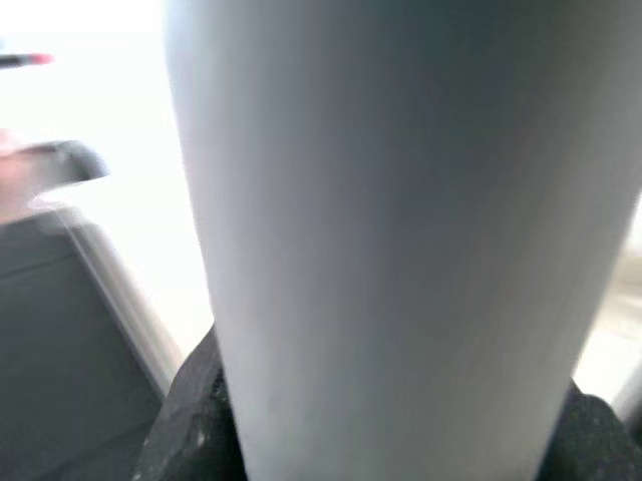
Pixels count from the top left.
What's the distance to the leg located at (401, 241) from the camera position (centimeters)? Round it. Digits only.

4

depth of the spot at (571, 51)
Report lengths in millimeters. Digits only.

39

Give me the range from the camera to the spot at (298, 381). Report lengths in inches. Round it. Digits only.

2

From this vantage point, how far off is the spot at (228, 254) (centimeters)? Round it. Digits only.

5

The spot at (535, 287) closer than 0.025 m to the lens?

no

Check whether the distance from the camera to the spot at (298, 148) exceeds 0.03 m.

yes

